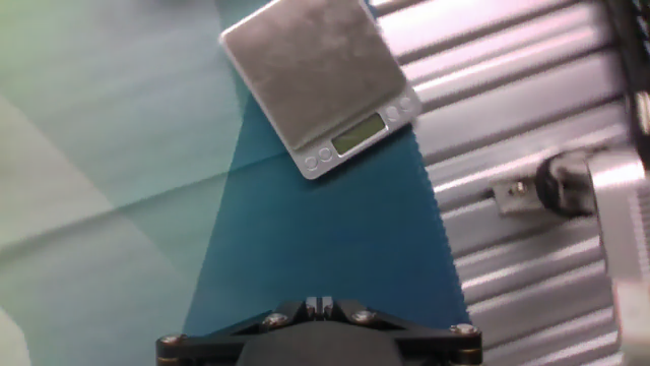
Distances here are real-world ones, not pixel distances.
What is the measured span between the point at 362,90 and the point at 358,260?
0.13 m

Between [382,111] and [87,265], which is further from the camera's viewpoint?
[87,265]

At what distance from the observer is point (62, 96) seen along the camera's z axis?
0.34 metres

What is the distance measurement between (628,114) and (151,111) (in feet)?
1.19

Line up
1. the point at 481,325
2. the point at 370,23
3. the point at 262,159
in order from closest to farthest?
the point at 370,23, the point at 262,159, the point at 481,325

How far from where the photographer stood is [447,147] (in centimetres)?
35.4

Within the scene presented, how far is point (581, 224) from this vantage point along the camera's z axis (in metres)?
0.36

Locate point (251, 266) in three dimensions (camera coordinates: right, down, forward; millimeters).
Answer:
(-60, 69, 358)

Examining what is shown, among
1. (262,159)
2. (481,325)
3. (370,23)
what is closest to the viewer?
(370,23)

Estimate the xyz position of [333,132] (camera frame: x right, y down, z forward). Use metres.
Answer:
(0.004, -0.034, 0.335)

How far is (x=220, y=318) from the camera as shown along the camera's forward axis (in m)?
0.36

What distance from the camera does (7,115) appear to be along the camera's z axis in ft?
1.11

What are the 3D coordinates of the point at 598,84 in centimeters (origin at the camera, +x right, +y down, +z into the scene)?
(20.6, -7.1, 35.1)

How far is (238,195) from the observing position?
351mm

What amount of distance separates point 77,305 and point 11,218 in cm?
8.3

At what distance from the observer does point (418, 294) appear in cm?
36.5

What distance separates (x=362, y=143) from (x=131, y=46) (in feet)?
0.60

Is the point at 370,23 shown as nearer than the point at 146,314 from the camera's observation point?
Yes

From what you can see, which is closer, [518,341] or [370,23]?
[370,23]

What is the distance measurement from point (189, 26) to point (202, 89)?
0.05m

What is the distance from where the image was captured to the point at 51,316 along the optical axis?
359 millimetres

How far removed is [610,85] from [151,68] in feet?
1.13

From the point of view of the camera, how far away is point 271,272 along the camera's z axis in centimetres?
35.9
